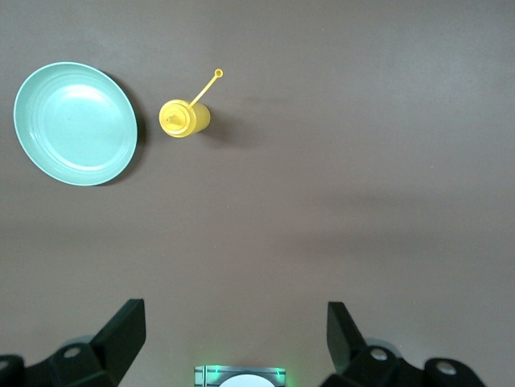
- How far away along the pointing direction is the yellow plastic squeeze bottle from the gripper fingertips?
[A] 243 mm
[B] 366 mm
- [A]
- What up/down adjustment of the end effector, in its own frame, centers it on the yellow plastic squeeze bottle?
[A] 128 mm up
[B] 128 mm down
- [A]
- Where does the yellow plastic squeeze bottle sit, left or right, with respect to the gripper?
[A] right
[B] left
- [B]
